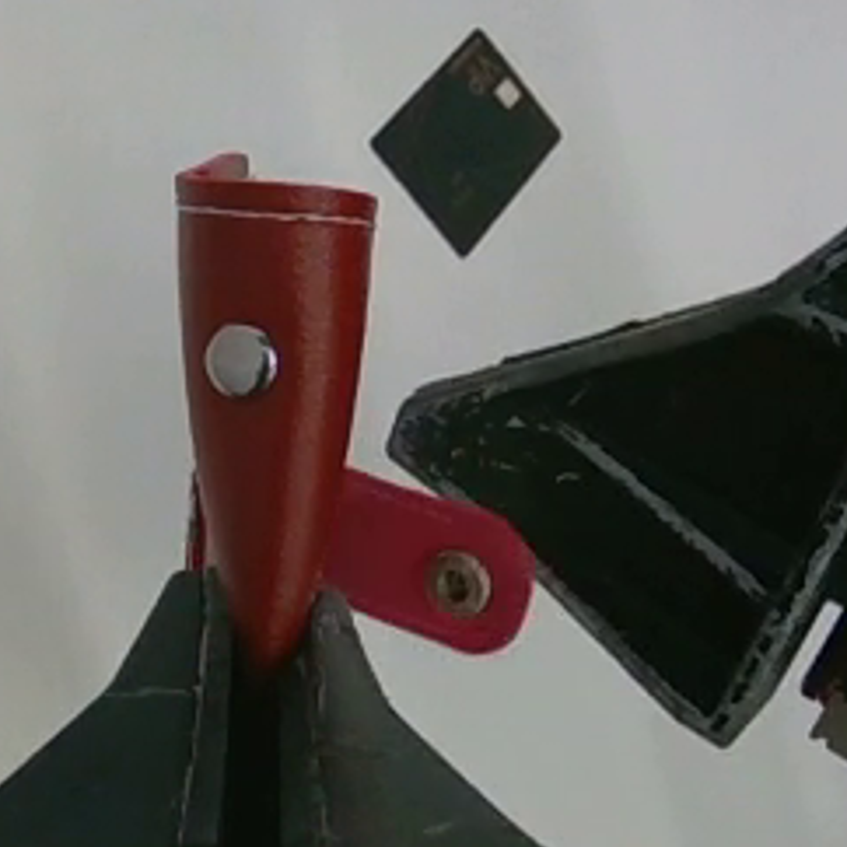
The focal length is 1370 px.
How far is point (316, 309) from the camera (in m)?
0.119
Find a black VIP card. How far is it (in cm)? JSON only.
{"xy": [474, 138], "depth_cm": 50.1}
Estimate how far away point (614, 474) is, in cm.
21.3
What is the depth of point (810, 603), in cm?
18.6
